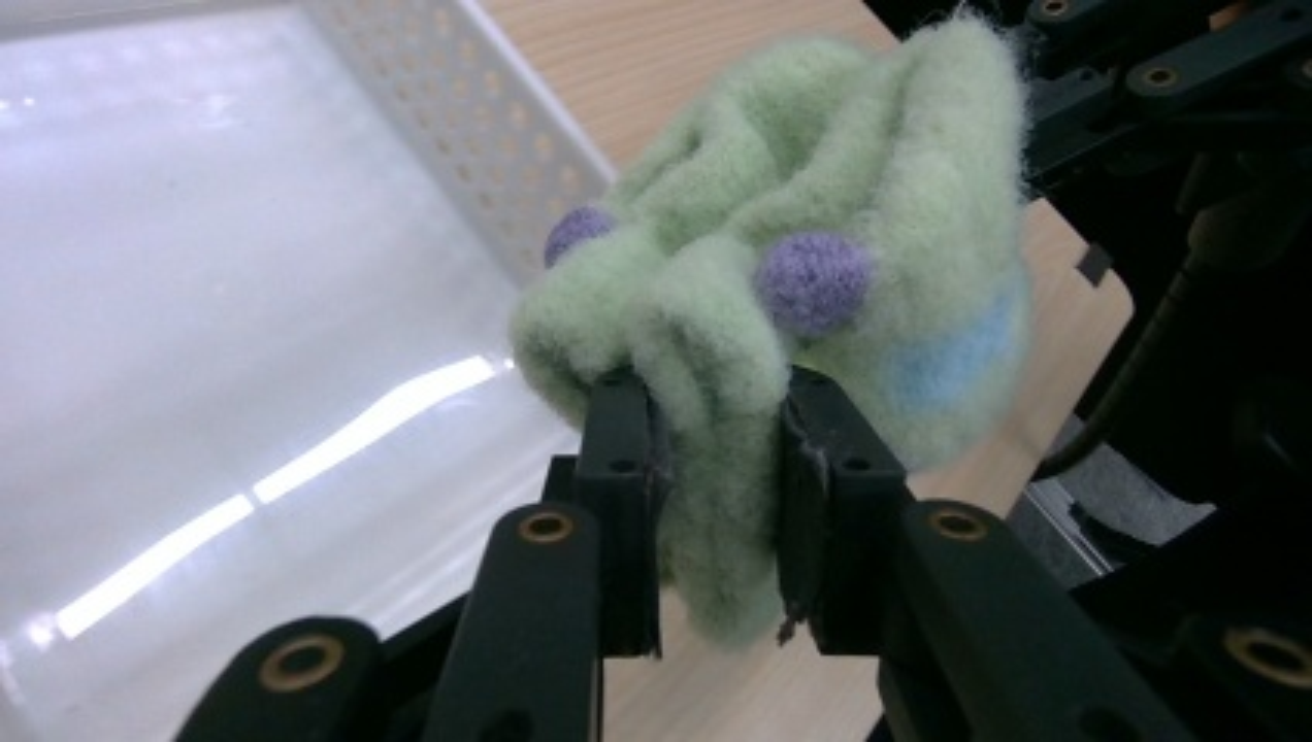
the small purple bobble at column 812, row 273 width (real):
14 millimetres.
